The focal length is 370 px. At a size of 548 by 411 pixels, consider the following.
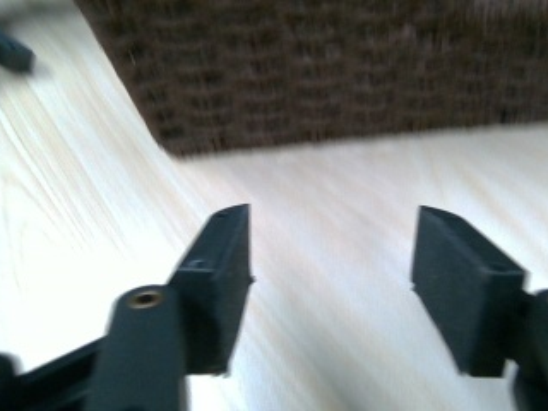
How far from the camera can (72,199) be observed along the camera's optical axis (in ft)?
0.661

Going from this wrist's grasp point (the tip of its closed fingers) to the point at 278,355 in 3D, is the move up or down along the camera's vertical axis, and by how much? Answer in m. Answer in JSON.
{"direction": "down", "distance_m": 0.052}

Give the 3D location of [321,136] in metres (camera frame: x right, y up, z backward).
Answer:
(0.026, 0.038, -0.202)

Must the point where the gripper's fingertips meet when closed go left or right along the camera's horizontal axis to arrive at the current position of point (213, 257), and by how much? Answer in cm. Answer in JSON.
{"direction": "left", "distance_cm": 2.8}

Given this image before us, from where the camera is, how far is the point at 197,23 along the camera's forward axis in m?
0.155

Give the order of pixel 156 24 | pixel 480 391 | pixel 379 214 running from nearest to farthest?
pixel 480 391 → pixel 156 24 → pixel 379 214

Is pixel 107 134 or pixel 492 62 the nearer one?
pixel 492 62

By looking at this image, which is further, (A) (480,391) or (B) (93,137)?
(B) (93,137)

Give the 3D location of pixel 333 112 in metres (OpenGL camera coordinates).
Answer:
(0.031, 0.049, -0.193)

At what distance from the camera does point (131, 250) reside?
0.179 m

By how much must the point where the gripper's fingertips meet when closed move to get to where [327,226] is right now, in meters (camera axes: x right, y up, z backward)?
(0.010, -0.004, -0.063)

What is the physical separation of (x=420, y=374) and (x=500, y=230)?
7.6cm

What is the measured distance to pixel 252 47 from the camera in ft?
0.540

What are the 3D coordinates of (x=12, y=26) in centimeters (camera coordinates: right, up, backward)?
(-21.9, 15.1, -32.4)

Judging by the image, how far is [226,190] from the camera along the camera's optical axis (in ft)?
0.635

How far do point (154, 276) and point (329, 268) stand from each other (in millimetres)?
78

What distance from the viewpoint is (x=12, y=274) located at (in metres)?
0.179

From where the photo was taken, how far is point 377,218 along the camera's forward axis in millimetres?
174

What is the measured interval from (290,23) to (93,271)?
14.1 cm

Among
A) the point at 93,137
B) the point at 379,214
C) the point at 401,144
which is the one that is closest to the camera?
the point at 379,214

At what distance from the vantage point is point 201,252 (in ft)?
0.258

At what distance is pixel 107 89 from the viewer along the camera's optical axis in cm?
25.7

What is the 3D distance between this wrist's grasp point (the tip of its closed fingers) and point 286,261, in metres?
0.059

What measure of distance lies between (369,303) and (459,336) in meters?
0.077

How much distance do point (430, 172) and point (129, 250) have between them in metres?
0.153

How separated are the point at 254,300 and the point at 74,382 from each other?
0.317 feet
